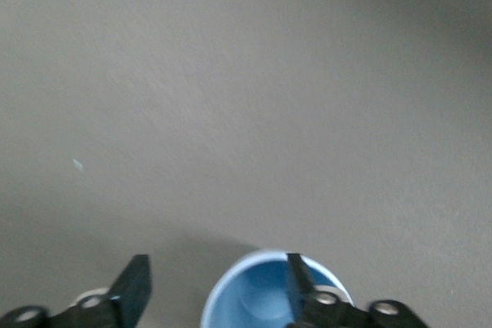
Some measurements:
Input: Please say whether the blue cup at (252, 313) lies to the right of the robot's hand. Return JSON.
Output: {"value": true}
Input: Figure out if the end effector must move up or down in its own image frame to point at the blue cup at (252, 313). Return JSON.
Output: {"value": "down"}
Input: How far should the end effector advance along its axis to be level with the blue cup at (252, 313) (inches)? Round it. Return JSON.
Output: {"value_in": 3}
